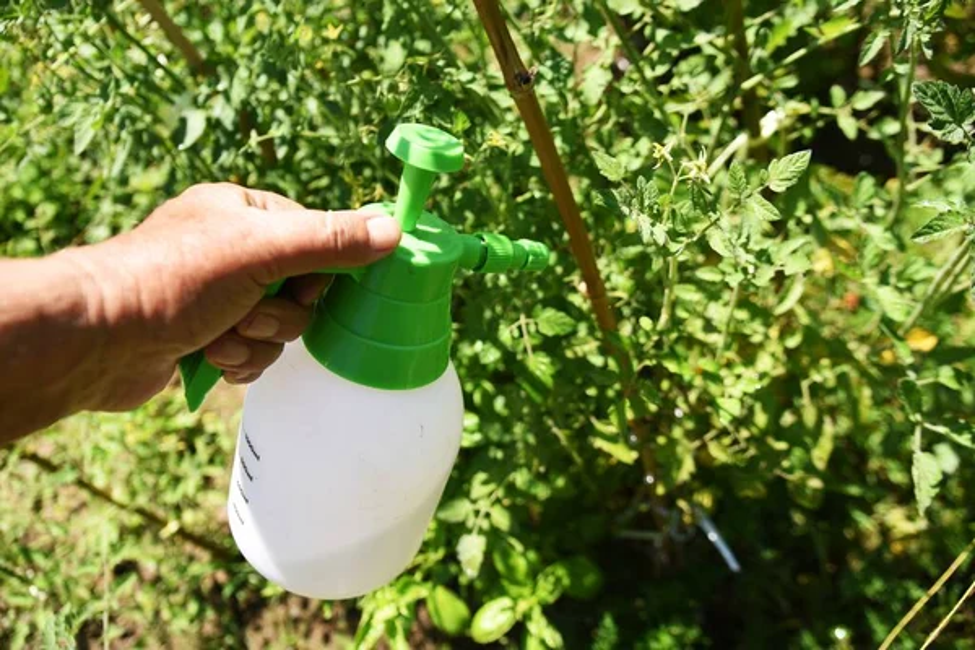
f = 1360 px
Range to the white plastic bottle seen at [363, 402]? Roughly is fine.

About 0.65 m.

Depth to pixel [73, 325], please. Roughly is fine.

About 0.60 m from the camera.

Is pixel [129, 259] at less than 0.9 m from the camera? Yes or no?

yes

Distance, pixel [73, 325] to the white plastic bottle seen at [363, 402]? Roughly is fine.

Somewhere around 0.14 m.

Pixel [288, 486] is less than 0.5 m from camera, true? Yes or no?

no

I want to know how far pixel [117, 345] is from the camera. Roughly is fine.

It's roughly 0.61 m from the lens.

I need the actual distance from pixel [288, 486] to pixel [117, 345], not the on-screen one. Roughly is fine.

approx 0.11 m

